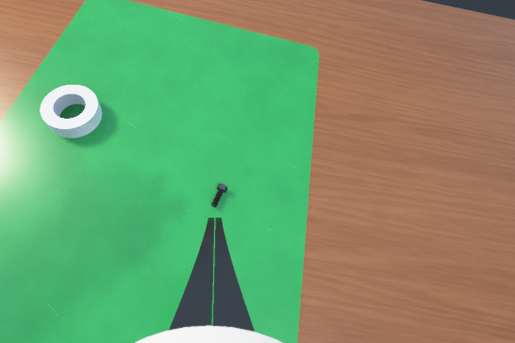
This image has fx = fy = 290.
The lateral and vertical move bringing the gripper in line with the roll of tape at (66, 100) is 16.5 centimeters to the left and 3.4 centimeters up.
In the gripper frame, the vertical correction needed to align with the point at (66, 242) is 7.6 centimeters down.
To be in line with the bolt, the fingertips should slide 0.2 centimeters to the right.
Distance from the claw tips to the point at (107, 141) is estimated at 19.4 centimeters.
The camera is separated from the point at (66, 242) by 26.2 centimeters.
Relative to the jaws, the side-to-side position of the point at (66, 242) is 13.6 centimeters to the left.
